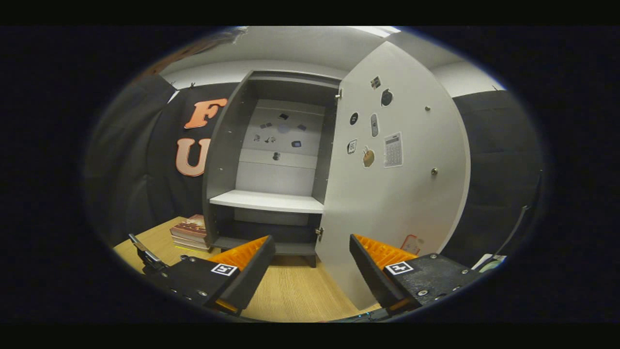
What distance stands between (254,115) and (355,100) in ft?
1.854

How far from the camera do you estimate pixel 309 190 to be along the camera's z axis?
2.509ft

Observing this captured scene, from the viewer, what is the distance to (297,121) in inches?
29.58

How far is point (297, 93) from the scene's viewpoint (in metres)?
0.618

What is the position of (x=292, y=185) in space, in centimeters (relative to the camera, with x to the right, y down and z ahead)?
(-9.1, 4.2, 75.2)

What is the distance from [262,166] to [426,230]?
0.714 metres

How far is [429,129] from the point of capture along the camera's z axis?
0.134 meters

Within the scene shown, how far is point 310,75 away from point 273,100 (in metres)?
0.298

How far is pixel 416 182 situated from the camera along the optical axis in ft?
0.501

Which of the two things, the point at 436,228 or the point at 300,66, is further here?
the point at 300,66

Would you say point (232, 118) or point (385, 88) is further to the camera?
point (232, 118)

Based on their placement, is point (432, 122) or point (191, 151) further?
point (191, 151)

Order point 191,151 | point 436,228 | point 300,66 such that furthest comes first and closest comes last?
point 300,66 > point 191,151 > point 436,228

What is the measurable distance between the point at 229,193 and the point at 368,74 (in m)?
0.699

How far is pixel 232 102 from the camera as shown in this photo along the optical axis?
1.383 ft

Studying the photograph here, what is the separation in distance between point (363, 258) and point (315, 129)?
2.484 ft

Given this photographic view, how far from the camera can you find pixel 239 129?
23.33 inches

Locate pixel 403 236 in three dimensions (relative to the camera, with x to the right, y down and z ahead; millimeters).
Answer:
(117, 83, 156)

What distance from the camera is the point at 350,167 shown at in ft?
1.121

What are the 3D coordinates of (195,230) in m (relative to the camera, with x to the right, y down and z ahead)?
(-0.562, 0.288, 0.555)

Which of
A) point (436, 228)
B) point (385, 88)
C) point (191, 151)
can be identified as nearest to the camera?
point (436, 228)

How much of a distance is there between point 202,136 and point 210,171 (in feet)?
2.109

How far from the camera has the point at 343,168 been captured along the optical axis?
1.254 ft
